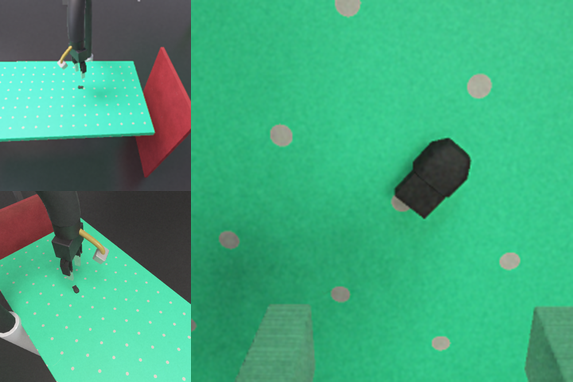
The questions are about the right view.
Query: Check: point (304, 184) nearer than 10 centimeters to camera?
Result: no
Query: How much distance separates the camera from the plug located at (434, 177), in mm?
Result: 219 millimeters
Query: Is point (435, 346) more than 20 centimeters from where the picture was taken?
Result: yes
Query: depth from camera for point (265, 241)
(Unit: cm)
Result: 25.3 centimeters
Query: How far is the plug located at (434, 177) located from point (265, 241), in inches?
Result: 3.5 inches
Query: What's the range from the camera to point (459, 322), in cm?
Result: 26.7 centimeters
